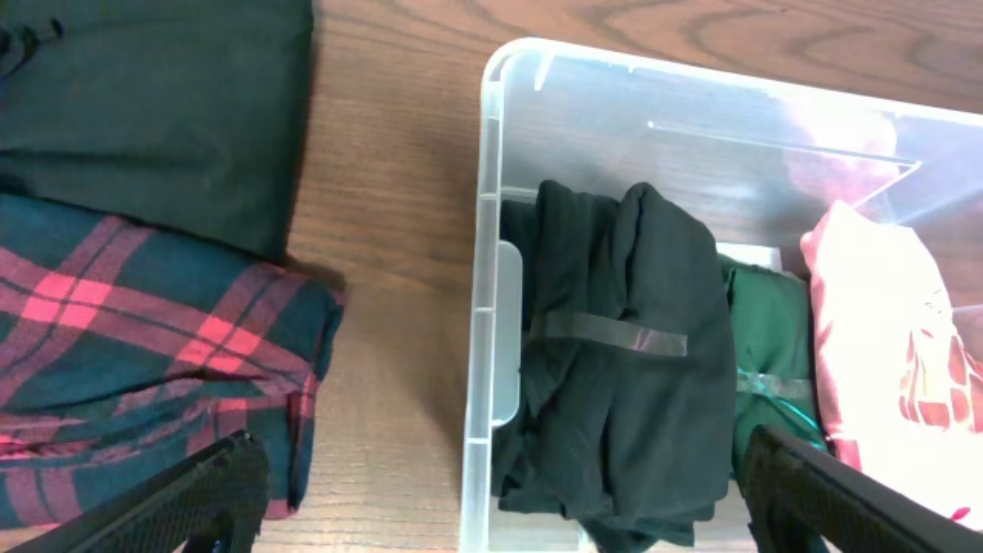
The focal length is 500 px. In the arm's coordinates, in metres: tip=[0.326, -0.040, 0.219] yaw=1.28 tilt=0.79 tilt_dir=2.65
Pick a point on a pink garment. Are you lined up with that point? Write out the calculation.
Pink garment: at (899, 375)
Going straight down, the gripper lands at: (420, 441)
Error right in the image ≈ 0.282 m
Error up in the image ≈ 0.039 m
Image right, in the arm's axes = (cos(yaw), sin(yaw)) = (cos(1.28), sin(1.28)) = (0.287, 0.958)
Image up, in the arm's axes = (-sin(yaw), cos(yaw)) = (-0.958, 0.287)
Move = error right · image right + error up · image up = 0.282 · (0.287, 0.958) + 0.039 · (-0.958, 0.287) = (0.044, 0.281) m
New position = tip + move = (0.326, -0.040) + (0.044, 0.281) = (0.370, 0.241) m
Length of the move = √(0.044² + 0.281²) = 0.284 m
Lined up (within 0.02 m)? 0.284 ≥ 0.02, so no
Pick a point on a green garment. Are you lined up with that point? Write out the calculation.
Green garment: at (765, 294)
Going straight down, the gripper lands at: (420, 441)
Error right in the image ≈ 0.203 m
Error up in the image ≈ 0.088 m
Image right, in the arm's axes = (cos(yaw), sin(yaw)) = (cos(1.28), sin(1.28)) = (0.287, 0.958)
Image up, in the arm's axes = (-sin(yaw), cos(yaw)) = (-0.958, 0.287)
Move = error right · image right + error up · image up = 0.203 · (0.287, 0.958) + 0.088 · (-0.958, 0.287) = (-0.026, 0.220) m
New position = tip + move = (0.326, -0.040) + (-0.026, 0.220) = (0.300, 0.180) m
Length of the move = √((-0.026)² + 0.220²) = 0.222 m
Lined up (within 0.02 m)? 0.222 ≥ 0.02, so no
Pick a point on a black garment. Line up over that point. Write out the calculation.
Black garment: at (612, 446)
Going straight down, the gripper lands at: (420, 441)
Error right in the image ≈ 0.084 m
Error up in the image ≈ -0.001 m
Image right, in the arm's axes = (cos(yaw), sin(yaw)) = (cos(1.28), sin(1.28)) = (0.287, 0.958)
Image up, in the arm's axes = (-sin(yaw), cos(yaw)) = (-0.958, 0.287)
Move = error right · image right + error up · image up = 0.084 · (0.287, 0.958) + (-0.001) · (-0.958, 0.287) = (0.025, 0.080) m
New position = tip + move = (0.326, -0.040) + (0.025, 0.080) = (0.351, 0.040) m
Length of the move = √(0.025² + 0.080²) = 0.084 m
Lined up before the move (within 0.02 m)? 0.084 ≥ 0.02, so no
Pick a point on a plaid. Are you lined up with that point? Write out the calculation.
Plaid: at (165, 335)
Going straight down, the gripper lands at: (420, 441)
Error right in the image ≈ -0.135 m
Error up in the image ≈ 0.050 m
Image right, in the arm's axes = (cos(yaw), sin(yaw)) = (cos(1.28), sin(1.28)) = (0.287, 0.958)
Image up, in the arm's axes = (-sin(yaw), cos(yaw)) = (-0.958, 0.287)
Move = error right · image right + error up · image up = -0.135 · (0.287, 0.958) + 0.050 · (-0.958, 0.287) = (-0.087, -0.115) m
New position = tip + move = (0.326, -0.040) + (-0.087, -0.115) = (0.239, -0.155) m
Length of the move = √((-0.087)² + (-0.115)²) = 0.144 m
Lined up (within 0.02 m)? 0.144 ≥ 0.02, so no
